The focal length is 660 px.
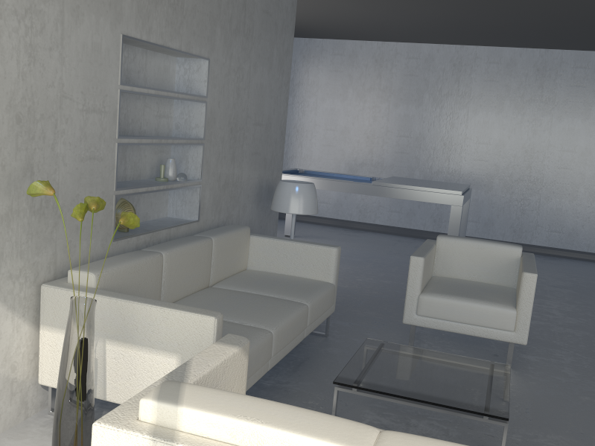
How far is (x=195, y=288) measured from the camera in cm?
363

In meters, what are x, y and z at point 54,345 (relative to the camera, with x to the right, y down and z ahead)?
(-1.01, 0.51, 2.71)

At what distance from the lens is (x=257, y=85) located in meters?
4.72

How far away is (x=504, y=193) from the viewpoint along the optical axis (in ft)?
27.5

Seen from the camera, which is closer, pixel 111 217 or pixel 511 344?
pixel 111 217

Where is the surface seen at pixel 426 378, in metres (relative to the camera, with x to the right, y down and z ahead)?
(0.62, 0.74, 3.15)

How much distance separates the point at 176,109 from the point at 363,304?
212 cm

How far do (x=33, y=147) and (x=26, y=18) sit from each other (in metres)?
0.48

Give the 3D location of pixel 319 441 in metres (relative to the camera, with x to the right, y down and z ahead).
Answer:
(0.05, 0.48, 1.44)

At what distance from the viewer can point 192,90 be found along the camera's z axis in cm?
400

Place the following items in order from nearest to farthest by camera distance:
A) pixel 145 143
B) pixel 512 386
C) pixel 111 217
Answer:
1. pixel 111 217
2. pixel 145 143
3. pixel 512 386

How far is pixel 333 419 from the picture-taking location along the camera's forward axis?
1.54m

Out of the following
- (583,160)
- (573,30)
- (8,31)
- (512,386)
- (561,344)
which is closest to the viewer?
(8,31)

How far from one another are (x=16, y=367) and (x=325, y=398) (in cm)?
145

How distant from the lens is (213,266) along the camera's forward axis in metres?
3.83

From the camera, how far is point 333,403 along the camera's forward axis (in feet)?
10.0

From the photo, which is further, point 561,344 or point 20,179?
point 561,344

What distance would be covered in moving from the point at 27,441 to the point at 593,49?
745 centimetres

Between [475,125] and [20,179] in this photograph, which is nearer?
[20,179]

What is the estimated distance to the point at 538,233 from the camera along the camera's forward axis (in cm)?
831

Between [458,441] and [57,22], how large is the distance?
247 cm

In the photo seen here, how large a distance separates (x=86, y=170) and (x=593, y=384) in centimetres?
304

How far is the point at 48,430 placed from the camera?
2691 millimetres
